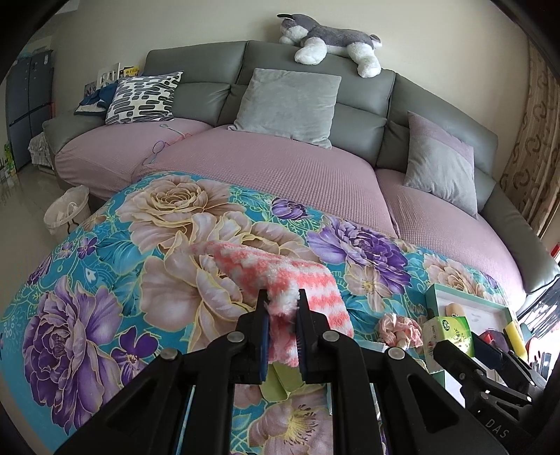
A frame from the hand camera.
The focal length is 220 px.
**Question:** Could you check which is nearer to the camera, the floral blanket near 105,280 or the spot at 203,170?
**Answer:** The floral blanket near 105,280

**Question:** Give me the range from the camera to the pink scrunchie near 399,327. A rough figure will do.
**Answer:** 9 in

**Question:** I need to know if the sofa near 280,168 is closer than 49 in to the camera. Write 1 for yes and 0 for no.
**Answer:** 1

